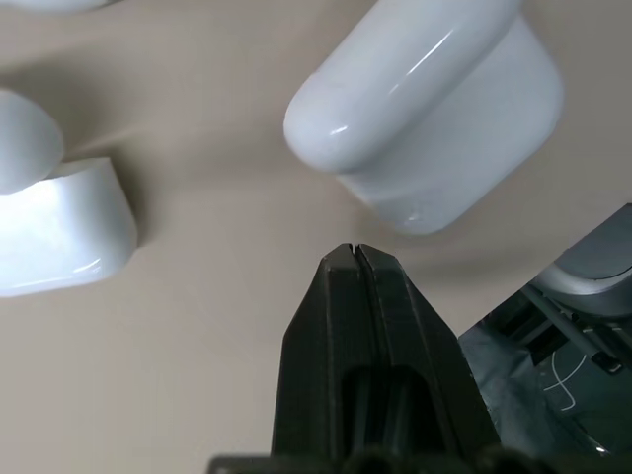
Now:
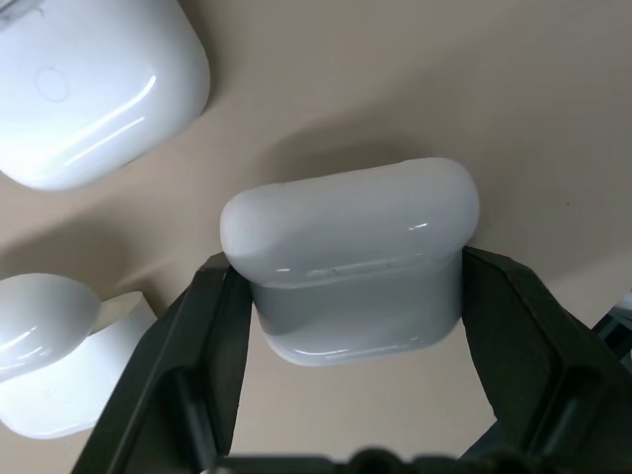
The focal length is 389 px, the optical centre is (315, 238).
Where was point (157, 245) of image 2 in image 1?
[134, 106]
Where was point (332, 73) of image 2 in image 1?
out of view
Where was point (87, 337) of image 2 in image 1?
[41, 181]
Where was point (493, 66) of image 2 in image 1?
out of view
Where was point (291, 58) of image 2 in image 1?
out of view
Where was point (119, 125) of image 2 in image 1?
out of view
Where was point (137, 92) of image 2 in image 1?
out of view
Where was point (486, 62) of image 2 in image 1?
out of view
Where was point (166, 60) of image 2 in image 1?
out of view
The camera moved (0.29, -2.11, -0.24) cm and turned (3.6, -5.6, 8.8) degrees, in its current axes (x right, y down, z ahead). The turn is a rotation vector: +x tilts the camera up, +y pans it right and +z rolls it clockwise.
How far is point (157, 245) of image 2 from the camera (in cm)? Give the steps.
Match in image 1: (134, 106)
Lens distortion: small
Corrected for the turn = (134, 106) rotated by (-3.6, 5.6, -8.8) degrees = (166, 162)
Parallax in y = 162 - 245 = -83 px
Pixels from centre = 162 - 238 = -76 px
Depth = (focal length * move down - pixels from centre * move ahead) / parallax = (389 * (-2.11) - (-76) * (-0.24)) / (-83) = (-820.79 - 18.24) / (-83) = -839.03 / (-83) = 10.1 cm
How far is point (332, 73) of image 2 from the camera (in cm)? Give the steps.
Match in image 1: out of view, so can't triangulate
Depth ≈ 8.5 cm
